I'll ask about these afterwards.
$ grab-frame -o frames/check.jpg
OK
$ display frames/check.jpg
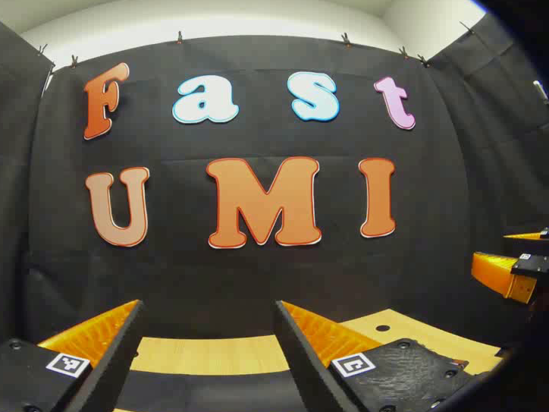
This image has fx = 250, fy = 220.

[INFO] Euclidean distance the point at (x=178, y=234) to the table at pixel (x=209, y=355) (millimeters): 471
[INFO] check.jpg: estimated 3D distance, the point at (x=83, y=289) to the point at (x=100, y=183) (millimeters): 466
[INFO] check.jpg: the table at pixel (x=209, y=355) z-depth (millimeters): 632
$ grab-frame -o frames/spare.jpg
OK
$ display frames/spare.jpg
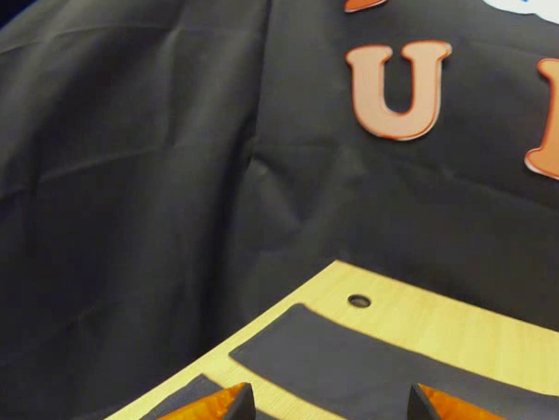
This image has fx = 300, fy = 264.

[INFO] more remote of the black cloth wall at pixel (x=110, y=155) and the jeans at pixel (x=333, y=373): black cloth wall
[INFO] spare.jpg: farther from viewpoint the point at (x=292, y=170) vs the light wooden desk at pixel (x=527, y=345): point at (x=292, y=170)
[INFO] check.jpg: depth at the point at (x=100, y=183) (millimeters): 643
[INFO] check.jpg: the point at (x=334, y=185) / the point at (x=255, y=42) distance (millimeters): 665
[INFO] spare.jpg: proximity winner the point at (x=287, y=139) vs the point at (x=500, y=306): point at (x=500, y=306)
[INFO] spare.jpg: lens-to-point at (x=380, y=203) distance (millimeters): 674
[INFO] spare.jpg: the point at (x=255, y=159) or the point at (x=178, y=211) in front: point at (x=178, y=211)
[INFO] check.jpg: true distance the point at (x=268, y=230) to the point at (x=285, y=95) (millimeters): 504
